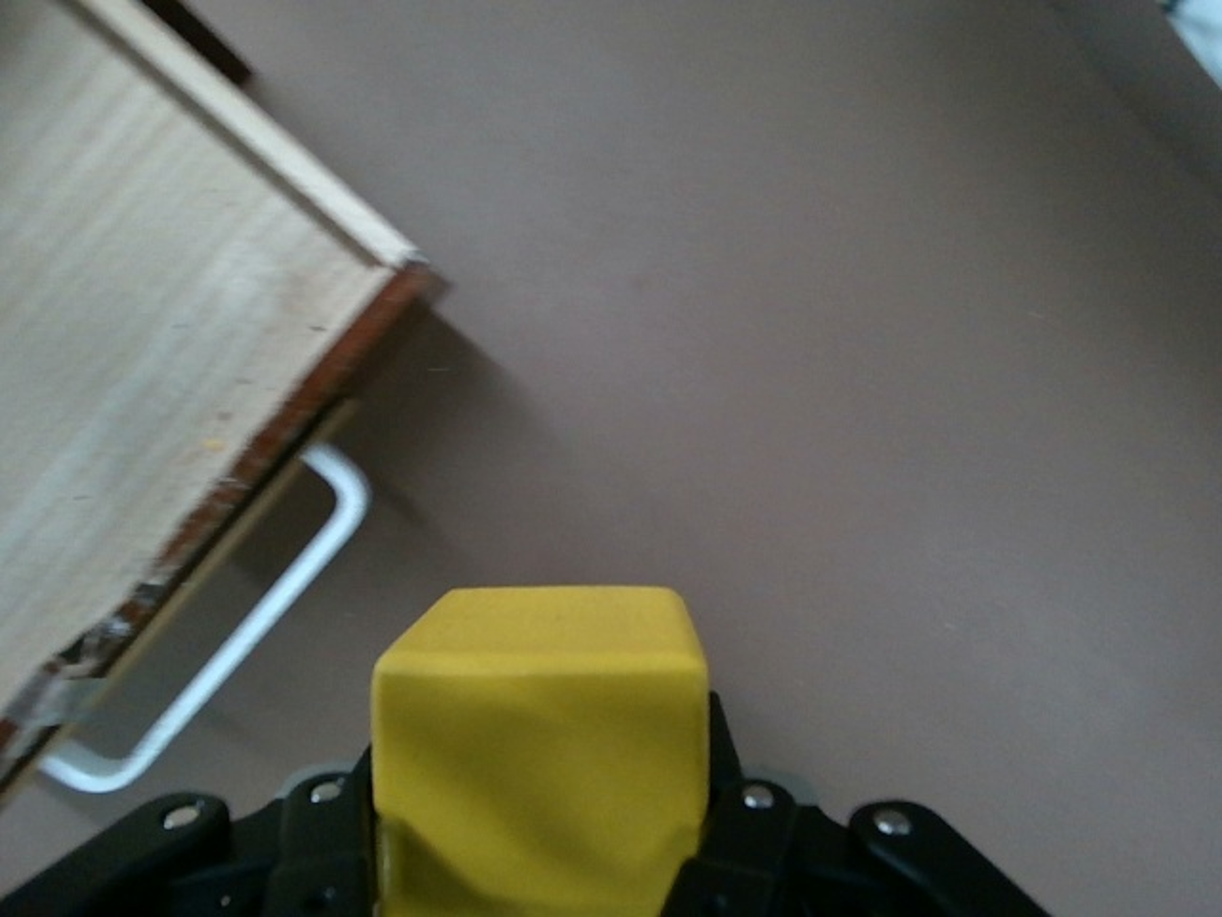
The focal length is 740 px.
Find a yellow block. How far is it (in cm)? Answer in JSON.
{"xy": [541, 715], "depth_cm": 10.5}
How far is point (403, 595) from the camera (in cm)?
42.4
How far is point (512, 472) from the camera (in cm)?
42.0
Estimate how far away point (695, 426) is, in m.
0.421
